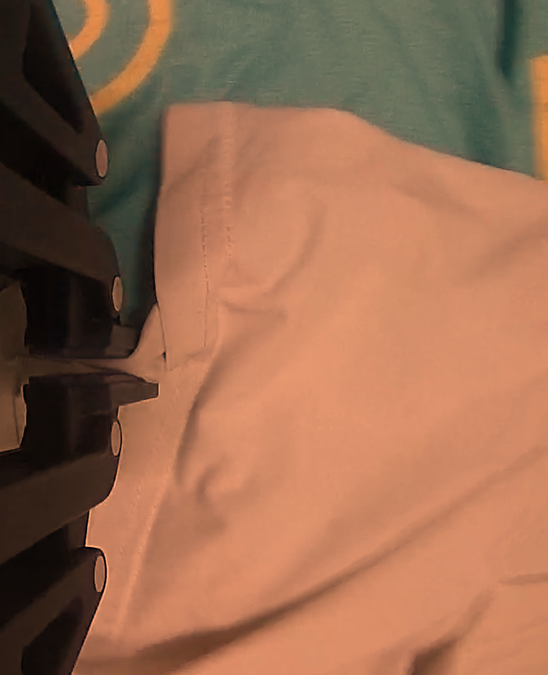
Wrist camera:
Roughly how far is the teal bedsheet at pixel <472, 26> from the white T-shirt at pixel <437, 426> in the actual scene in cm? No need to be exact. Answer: 16 centimetres.
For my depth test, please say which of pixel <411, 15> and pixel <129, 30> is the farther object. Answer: Pixel <411, 15>.
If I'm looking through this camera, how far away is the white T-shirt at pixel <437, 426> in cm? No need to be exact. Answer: 20 centimetres.
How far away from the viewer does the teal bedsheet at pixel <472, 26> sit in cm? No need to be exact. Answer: 22 centimetres.
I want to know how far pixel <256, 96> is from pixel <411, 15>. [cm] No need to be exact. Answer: 8 centimetres.
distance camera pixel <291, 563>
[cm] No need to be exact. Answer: 19 centimetres.
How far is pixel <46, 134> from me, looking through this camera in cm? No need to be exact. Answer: 8 centimetres.
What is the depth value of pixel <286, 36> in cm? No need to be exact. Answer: 20 centimetres.
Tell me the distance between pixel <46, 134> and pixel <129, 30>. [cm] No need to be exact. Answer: 11 centimetres.
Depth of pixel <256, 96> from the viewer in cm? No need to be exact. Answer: 19 centimetres.
